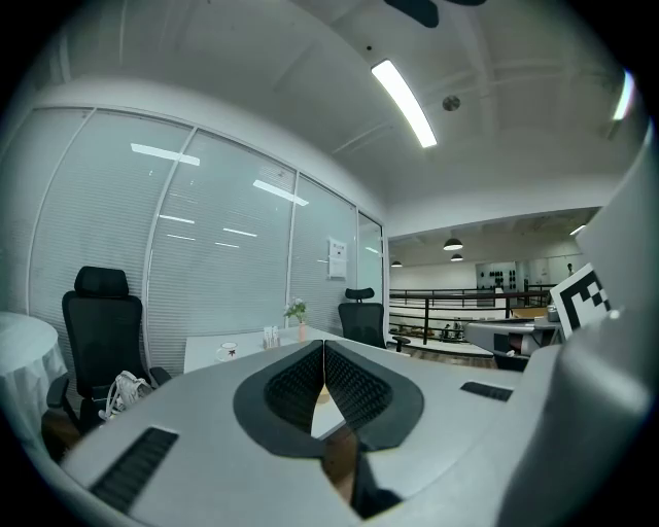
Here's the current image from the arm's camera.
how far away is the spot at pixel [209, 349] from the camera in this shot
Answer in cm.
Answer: 69.5 cm
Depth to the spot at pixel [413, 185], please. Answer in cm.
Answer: 277.1 cm
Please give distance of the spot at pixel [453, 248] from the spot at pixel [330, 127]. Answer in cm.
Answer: 392.2 cm
